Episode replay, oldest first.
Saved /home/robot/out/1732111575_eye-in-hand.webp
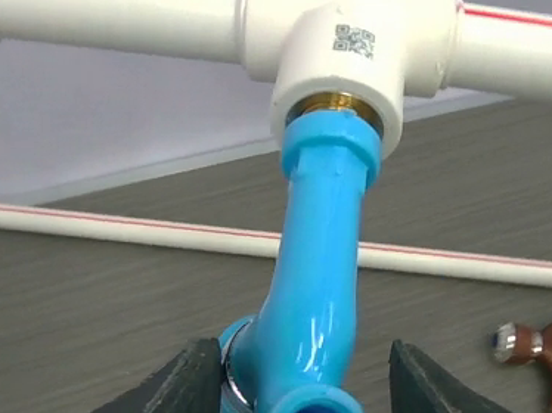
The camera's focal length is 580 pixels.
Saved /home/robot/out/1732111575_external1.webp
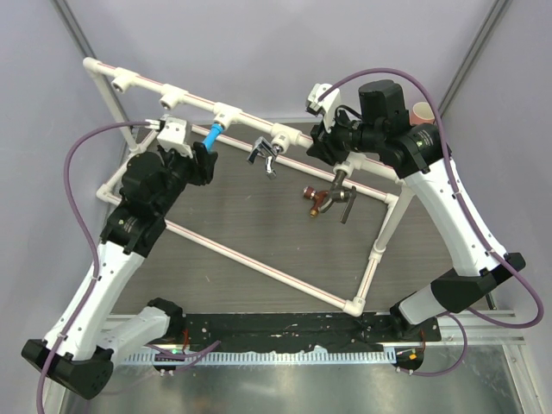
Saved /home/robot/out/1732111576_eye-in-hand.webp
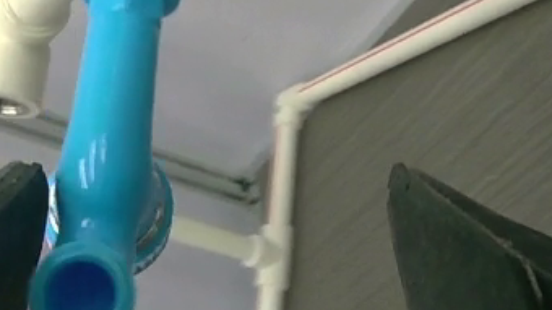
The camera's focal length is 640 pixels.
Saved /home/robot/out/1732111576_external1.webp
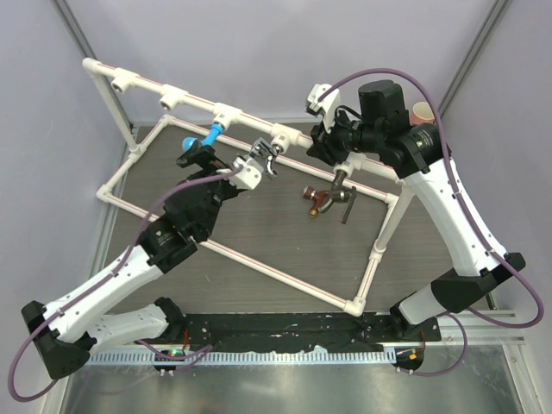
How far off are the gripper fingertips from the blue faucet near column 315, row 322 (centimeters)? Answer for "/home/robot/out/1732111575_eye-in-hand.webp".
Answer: 2.8 centimetres
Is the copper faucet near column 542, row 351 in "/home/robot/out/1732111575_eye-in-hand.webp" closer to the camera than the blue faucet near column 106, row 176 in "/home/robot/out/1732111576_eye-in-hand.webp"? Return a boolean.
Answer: false
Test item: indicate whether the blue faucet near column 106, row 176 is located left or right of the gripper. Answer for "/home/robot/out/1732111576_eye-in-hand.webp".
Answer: left
